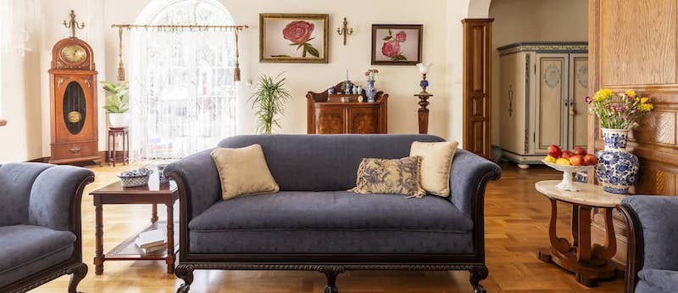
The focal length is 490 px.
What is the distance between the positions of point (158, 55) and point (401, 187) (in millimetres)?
5835

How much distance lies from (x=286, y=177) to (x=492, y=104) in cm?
558

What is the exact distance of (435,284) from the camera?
273 cm

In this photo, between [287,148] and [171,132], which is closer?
[287,148]

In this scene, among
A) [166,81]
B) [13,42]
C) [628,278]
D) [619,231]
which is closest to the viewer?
[628,278]

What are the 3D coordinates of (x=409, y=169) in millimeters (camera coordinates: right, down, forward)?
(438, 142, 3023)

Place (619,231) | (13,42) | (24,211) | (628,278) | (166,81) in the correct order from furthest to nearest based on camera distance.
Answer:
(166,81) > (13,42) > (619,231) > (24,211) > (628,278)

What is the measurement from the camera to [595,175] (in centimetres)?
330

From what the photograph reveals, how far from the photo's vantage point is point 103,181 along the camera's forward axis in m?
5.97

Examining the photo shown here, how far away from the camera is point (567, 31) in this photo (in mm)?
7793

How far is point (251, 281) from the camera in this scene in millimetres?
2787

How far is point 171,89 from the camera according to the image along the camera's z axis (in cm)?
766

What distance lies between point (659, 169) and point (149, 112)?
22.5 feet

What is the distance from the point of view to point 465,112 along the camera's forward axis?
6.82 meters

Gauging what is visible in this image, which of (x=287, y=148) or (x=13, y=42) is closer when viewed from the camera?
(x=287, y=148)

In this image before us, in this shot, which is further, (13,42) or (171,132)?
(171,132)

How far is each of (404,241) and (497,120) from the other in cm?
592

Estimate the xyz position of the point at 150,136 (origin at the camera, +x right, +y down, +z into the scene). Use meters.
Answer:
(-2.97, -0.16, 7.68)

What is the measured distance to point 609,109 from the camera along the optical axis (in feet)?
9.29

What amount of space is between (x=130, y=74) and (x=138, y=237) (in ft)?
16.4

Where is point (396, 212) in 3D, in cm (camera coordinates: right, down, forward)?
(30, 35, 259)

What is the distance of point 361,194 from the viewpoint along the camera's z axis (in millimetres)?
2986

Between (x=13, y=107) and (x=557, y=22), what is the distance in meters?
8.03
